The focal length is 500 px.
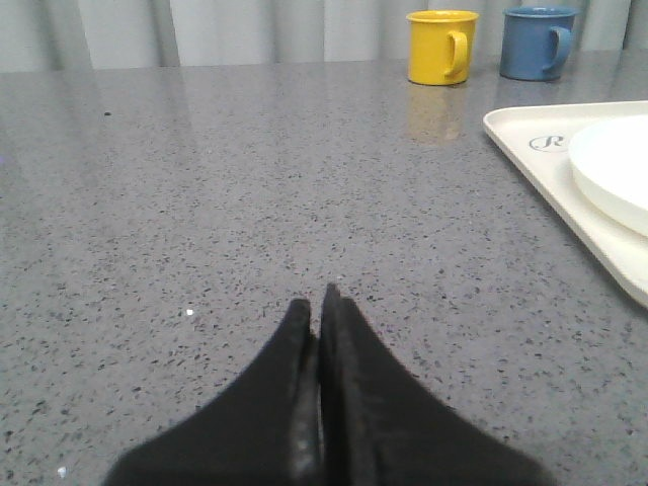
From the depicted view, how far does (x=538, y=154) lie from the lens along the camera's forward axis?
0.362 metres

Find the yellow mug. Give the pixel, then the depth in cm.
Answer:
(442, 46), 52.6 cm

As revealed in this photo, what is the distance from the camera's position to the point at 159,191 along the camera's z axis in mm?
335

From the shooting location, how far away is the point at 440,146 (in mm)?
390

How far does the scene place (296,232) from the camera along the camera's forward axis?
0.280 m

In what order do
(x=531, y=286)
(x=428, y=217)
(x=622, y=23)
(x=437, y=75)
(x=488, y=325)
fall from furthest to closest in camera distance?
(x=622, y=23), (x=437, y=75), (x=428, y=217), (x=531, y=286), (x=488, y=325)

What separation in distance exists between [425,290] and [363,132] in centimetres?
22.4

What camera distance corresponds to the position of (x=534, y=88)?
53.0 cm

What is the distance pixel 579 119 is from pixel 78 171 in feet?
1.322

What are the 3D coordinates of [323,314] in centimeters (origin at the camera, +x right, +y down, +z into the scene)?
(0.0, 2.4, 12.5)

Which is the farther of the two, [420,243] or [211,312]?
[420,243]

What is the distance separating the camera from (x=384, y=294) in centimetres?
22.7

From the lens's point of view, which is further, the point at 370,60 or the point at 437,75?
the point at 370,60

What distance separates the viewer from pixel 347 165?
0.362 m

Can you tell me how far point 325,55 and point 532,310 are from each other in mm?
554

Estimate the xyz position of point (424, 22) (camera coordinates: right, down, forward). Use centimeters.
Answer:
(10.5, -20.7, 52.4)

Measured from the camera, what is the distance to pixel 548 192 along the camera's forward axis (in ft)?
0.946

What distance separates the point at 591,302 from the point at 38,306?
0.812ft
